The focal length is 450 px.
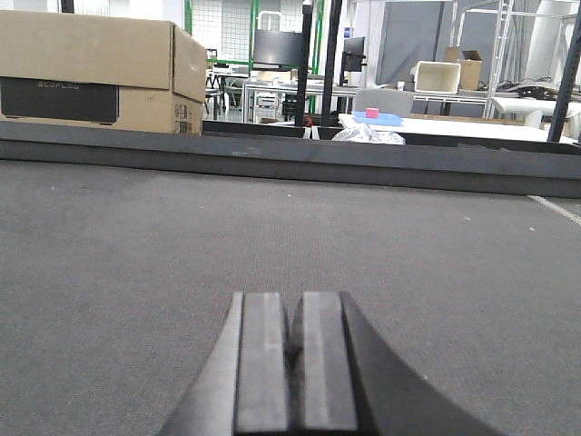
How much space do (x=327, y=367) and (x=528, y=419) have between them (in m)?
0.32

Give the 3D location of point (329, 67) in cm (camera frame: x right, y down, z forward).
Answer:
(17.7, -60.3, 199.5)

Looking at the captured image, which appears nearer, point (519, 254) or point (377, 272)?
point (377, 272)

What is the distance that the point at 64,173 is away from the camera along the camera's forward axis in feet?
2.83

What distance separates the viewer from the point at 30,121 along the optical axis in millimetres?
936

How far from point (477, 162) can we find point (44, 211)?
776 millimetres

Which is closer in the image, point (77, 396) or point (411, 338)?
point (77, 396)

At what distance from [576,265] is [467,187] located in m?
0.35

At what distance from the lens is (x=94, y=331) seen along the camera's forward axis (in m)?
0.40

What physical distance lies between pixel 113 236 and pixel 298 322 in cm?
55.0

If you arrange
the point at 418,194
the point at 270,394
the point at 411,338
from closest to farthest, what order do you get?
the point at 270,394 < the point at 411,338 < the point at 418,194

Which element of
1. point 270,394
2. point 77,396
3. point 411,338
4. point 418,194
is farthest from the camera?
point 418,194

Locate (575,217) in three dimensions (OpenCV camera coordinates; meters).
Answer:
(0.499, 0.024, 0.794)

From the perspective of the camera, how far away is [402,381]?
80mm

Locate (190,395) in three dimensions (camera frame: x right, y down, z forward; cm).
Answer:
(-1.8, 3.5, 8.1)

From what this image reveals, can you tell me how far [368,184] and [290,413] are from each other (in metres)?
0.87

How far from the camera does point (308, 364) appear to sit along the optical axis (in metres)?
0.09

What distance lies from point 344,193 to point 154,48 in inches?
18.55

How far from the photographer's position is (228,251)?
57.2cm

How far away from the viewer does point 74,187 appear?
786 mm

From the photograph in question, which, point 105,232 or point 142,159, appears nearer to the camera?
point 105,232

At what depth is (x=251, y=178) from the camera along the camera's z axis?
3.022 ft

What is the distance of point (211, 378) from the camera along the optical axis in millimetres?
85
